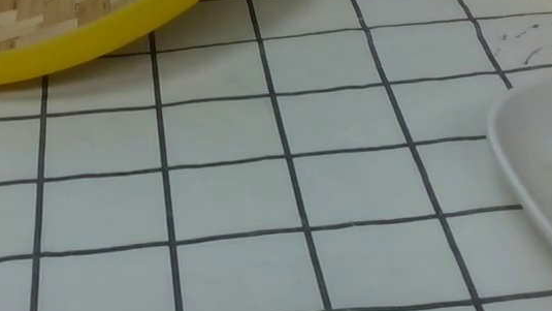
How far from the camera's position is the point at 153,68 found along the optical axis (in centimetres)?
39.0

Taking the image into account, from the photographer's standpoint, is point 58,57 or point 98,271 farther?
point 58,57

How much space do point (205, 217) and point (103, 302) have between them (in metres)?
0.05

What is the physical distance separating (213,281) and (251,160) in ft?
0.20

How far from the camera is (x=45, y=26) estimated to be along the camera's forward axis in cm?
38.5

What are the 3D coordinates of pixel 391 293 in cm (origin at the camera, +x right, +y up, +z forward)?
(3.6, -4.4, 29.7)

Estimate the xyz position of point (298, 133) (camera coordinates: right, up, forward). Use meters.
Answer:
(0.009, 0.008, 0.358)

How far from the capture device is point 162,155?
1.137 ft

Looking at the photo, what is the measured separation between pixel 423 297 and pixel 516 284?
3.0 centimetres

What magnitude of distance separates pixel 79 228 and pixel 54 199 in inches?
0.75

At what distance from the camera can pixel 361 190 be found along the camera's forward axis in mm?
334

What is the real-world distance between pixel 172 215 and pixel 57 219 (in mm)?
40

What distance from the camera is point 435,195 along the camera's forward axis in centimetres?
33.1

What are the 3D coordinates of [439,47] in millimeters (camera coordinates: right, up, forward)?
(68, 46, 402)

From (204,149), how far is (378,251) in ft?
0.26

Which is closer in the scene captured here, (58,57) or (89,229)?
(89,229)

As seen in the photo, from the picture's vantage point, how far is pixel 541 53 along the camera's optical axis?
15.66 inches

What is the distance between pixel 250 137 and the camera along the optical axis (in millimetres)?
356

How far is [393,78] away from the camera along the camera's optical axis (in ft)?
1.26

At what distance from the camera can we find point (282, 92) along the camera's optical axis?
377 millimetres
